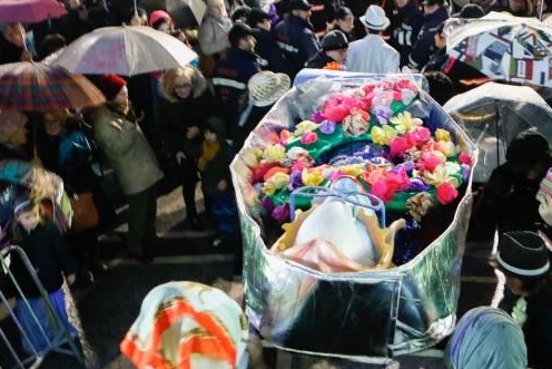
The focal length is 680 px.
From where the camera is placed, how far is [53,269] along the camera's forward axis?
4903 millimetres

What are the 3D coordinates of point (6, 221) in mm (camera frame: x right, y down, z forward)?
(-1818, 239, 4801)

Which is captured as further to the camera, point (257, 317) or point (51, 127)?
point (51, 127)

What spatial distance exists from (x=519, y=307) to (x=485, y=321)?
3.17ft

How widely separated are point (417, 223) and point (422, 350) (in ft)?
2.85

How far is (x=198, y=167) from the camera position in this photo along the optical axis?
6191mm

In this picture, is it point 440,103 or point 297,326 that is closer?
point 297,326

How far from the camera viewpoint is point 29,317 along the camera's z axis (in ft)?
16.5

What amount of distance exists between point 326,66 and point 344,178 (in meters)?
2.27

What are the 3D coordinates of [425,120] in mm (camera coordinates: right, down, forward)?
(1233, -522, 5490)

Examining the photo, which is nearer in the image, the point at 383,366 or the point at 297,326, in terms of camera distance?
the point at 297,326

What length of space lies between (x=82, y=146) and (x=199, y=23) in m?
3.22

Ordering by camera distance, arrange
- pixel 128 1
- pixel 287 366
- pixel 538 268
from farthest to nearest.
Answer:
pixel 128 1
pixel 287 366
pixel 538 268

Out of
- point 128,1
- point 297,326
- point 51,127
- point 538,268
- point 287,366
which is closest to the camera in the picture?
point 538,268

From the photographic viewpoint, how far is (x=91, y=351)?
17.2ft

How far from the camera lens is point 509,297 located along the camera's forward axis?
11.7 feet

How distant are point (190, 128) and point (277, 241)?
2053 millimetres

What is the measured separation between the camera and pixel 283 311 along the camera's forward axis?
3865 mm

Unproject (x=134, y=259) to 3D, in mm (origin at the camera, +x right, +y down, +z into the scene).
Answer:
(-1292, 676, 6447)

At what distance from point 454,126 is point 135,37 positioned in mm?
2816

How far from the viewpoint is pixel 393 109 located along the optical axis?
5336 millimetres

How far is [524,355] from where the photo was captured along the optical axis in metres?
2.35

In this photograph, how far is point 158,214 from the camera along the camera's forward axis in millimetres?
7239
